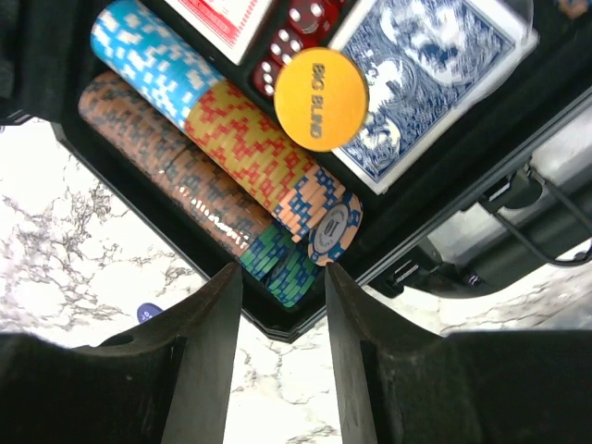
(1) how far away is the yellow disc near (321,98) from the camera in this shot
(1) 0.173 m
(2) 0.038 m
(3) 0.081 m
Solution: 1
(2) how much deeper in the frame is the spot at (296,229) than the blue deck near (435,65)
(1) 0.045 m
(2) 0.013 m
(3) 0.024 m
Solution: 1
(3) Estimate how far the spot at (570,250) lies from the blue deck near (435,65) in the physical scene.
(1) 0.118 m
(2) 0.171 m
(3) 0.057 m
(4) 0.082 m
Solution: 1
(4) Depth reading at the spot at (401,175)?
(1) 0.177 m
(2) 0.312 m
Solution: 1
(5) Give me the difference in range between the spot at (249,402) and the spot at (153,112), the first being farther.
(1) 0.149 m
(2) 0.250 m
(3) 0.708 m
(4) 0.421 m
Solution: 1
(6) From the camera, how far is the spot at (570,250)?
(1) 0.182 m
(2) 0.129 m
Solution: 1
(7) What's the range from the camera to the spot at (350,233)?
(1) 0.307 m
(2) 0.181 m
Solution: 2
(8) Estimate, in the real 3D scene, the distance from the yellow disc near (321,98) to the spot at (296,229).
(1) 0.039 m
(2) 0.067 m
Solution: 2
